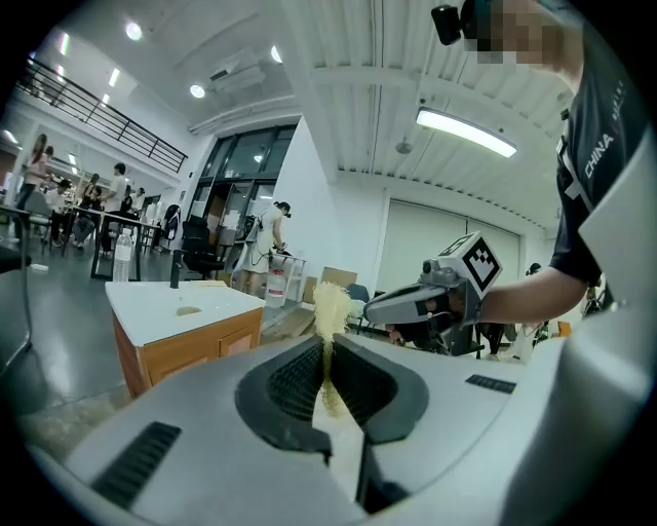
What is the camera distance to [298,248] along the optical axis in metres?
2.976

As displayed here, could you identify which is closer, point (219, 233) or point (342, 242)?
point (342, 242)

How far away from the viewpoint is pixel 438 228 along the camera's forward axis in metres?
2.627

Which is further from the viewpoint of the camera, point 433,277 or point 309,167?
point 309,167

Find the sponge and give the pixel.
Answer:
[330, 314]

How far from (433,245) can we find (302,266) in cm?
250.8

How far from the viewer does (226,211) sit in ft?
12.284

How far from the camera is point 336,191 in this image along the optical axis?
2.920 meters

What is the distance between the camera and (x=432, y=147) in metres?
1.622

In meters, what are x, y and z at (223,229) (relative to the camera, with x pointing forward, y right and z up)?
(3.744, -2.802, 0.814)

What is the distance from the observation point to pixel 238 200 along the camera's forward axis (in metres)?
3.727

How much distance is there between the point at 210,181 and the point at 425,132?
18.222ft

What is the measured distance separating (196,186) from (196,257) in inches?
165.60

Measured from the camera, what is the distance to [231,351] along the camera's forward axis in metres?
0.546

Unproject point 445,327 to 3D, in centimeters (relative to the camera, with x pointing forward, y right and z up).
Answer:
(16.1, 15.3, -8.7)

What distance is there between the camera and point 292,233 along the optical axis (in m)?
3.016

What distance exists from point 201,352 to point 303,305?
7.914 feet

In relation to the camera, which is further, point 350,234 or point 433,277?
point 350,234
